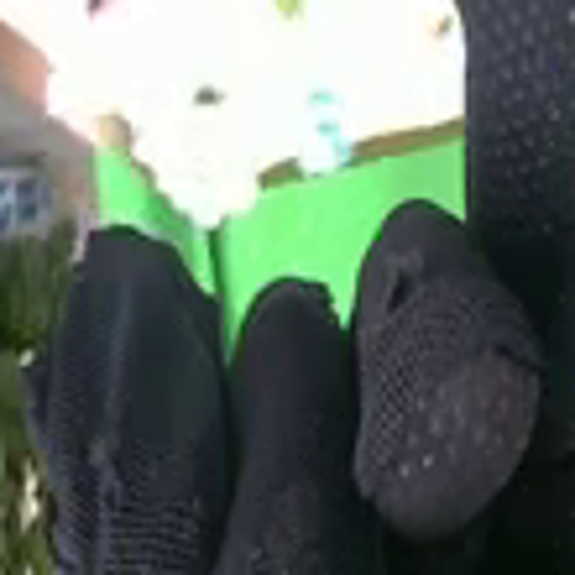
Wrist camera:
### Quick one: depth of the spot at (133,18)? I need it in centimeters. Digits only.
22.2

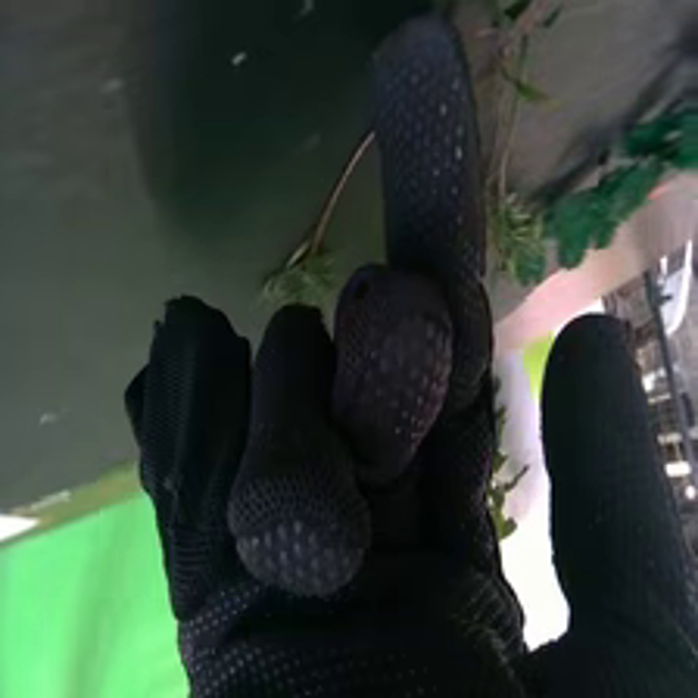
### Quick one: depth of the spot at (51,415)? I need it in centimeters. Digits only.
16.5

